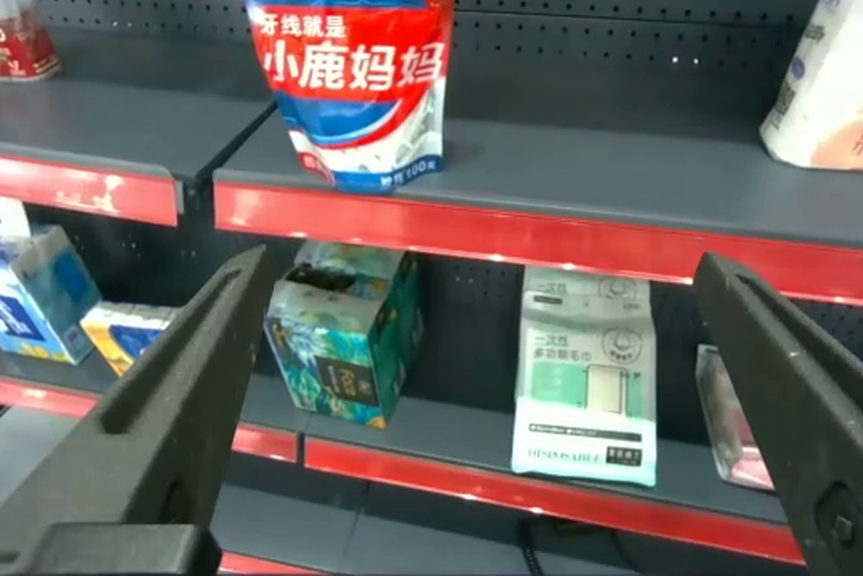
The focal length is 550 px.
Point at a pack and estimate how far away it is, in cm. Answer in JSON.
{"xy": [353, 39], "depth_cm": 38.1}
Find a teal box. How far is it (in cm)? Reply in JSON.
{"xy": [19, 277], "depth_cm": 81.6}
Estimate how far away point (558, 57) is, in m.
0.640
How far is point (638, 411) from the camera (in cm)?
69.8
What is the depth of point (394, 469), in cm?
76.1
